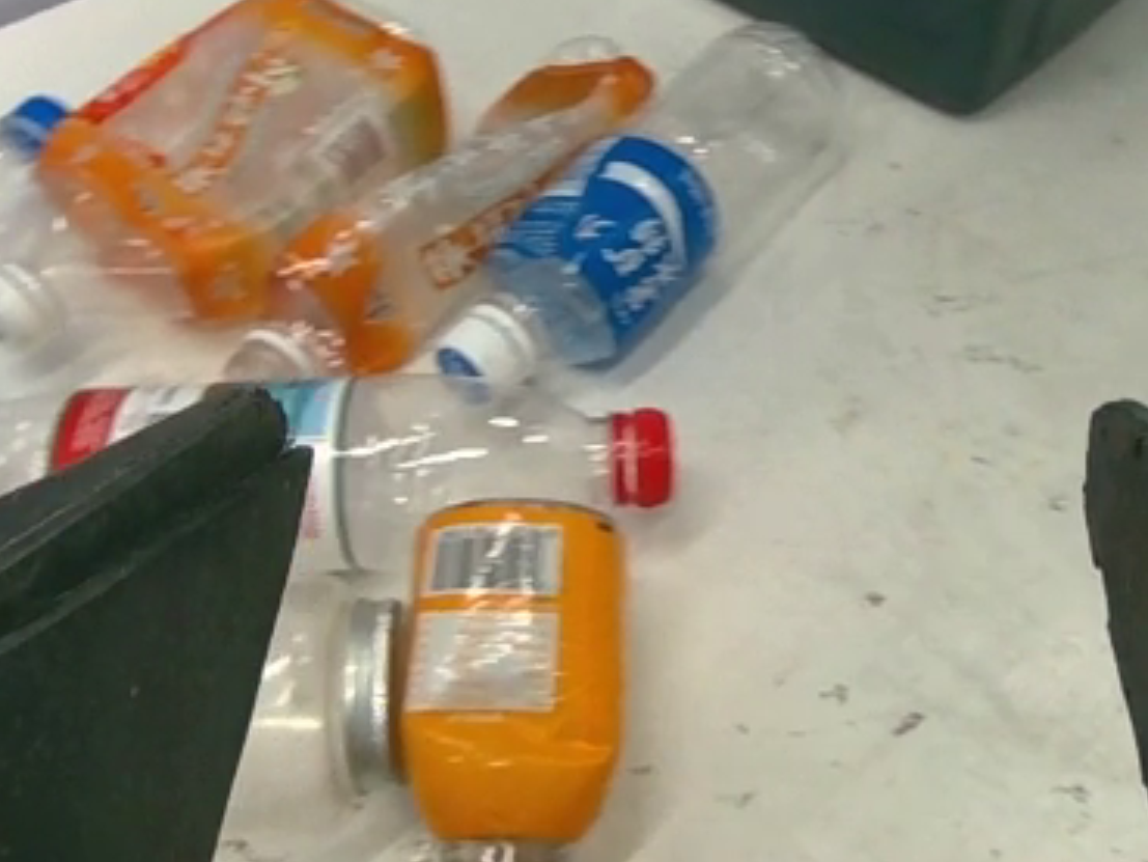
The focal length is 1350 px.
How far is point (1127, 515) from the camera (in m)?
0.133
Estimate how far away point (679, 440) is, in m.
0.495
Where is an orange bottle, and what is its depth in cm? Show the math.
Location: (511, 701)
Opposite edges: (399, 726), (623, 726)
Span in the image = 623 - 399 = 224 px
Real span: about 5.9 cm
Depth = focal length * real span / span in the image = 1350 * 5.9 / 224 = 35.6 cm
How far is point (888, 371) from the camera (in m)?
0.519
